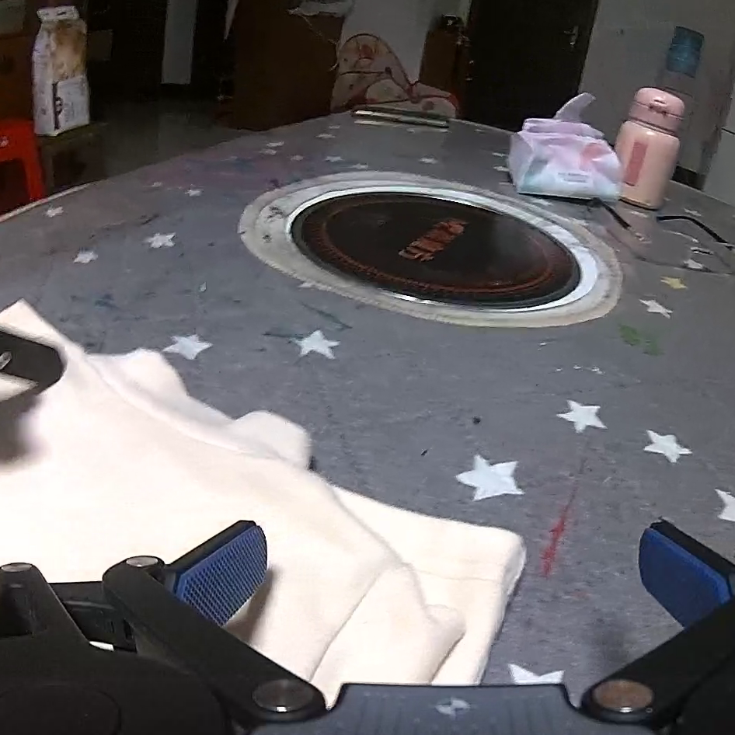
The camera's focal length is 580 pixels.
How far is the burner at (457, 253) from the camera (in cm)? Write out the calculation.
Physical size ≈ 23.5 cm
Endpoints: (292, 220), (580, 278)
Size in the image = √((580 − 292)² + (278 − 220)²) = 294 px
Distance from the camera = focal length × physical size ÷ size in the image = 580 × 23.5 ÷ 294 = 46.4 cm
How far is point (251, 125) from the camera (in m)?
3.42
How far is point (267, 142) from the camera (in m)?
0.65
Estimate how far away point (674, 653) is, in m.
0.06
